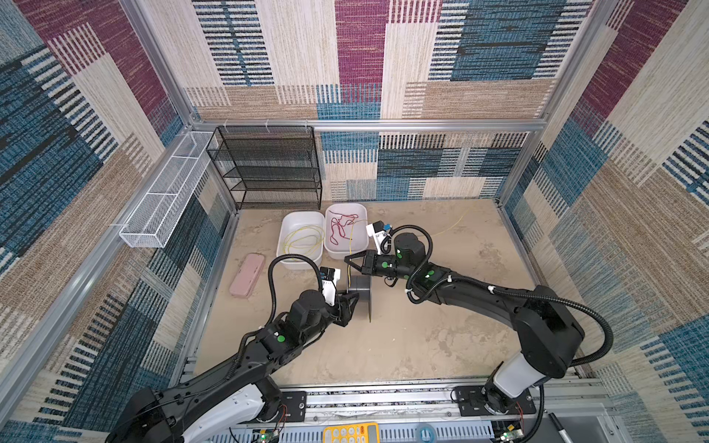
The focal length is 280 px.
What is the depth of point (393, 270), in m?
0.713
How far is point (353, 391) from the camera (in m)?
0.776
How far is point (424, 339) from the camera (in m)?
0.858
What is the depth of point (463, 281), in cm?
58.6
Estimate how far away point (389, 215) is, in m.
1.200
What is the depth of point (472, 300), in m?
0.559
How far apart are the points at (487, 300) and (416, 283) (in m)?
0.166
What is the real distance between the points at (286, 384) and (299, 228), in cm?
53.3
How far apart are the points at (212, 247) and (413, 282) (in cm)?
82.7
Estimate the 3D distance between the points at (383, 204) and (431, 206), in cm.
20.8
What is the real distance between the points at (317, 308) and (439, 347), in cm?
46.5
